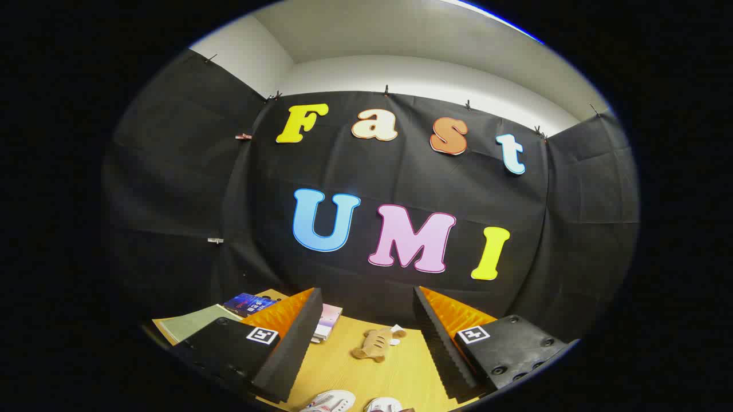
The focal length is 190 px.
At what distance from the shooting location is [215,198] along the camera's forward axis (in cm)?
83.5

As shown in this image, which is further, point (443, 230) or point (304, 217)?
point (304, 217)

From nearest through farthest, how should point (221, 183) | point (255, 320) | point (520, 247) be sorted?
point (255, 320), point (520, 247), point (221, 183)

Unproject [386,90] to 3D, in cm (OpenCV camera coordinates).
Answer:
(9.3, -85.9, 90.2)

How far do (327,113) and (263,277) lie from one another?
3.824ft

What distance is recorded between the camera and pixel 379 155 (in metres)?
0.861

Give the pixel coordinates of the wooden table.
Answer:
[395, 372]

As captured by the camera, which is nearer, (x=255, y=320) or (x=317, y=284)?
(x=255, y=320)

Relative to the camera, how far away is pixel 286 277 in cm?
89.7

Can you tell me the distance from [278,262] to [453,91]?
5.189ft

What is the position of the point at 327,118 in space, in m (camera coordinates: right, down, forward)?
(-0.246, -0.621, 0.927)

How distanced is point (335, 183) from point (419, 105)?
0.682m

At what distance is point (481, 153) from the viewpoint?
0.786 m

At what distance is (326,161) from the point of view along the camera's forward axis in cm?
89.9

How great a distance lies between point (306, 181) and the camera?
2.983 ft

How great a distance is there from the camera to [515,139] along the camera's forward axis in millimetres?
753

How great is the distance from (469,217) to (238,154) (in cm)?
140.5

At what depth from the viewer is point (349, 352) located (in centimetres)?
47.3
